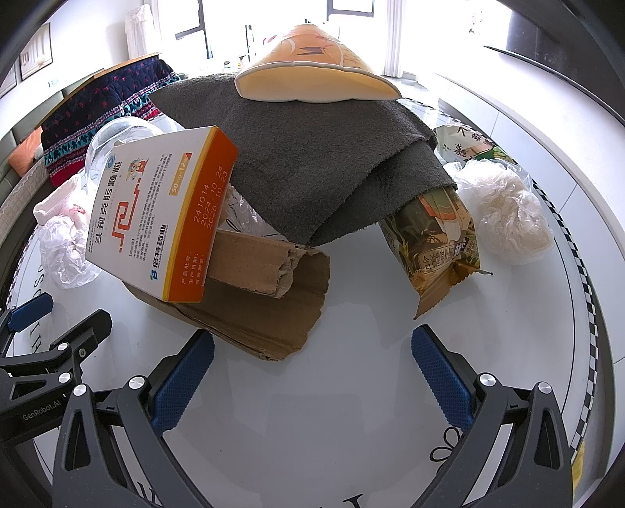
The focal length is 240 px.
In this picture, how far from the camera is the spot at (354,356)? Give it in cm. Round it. 10 centimeters
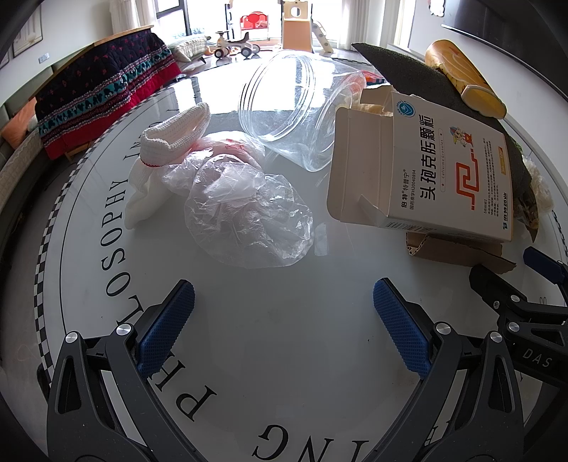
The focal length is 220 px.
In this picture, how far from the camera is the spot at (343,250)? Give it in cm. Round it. 13 centimeters
